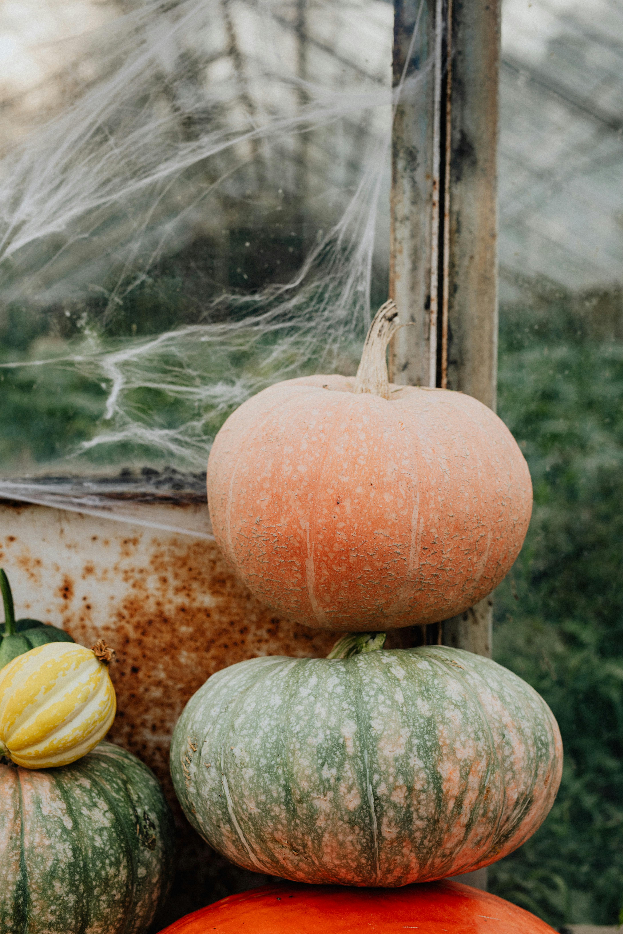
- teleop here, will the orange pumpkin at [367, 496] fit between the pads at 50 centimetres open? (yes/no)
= yes
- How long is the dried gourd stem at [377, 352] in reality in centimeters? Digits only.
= 8.1
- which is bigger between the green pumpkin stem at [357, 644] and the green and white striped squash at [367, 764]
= green and white striped squash
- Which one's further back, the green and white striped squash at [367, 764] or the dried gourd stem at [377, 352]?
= dried gourd stem
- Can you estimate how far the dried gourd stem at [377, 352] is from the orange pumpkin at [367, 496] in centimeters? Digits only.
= 15.6
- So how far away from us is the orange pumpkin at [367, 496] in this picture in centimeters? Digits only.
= 59.9
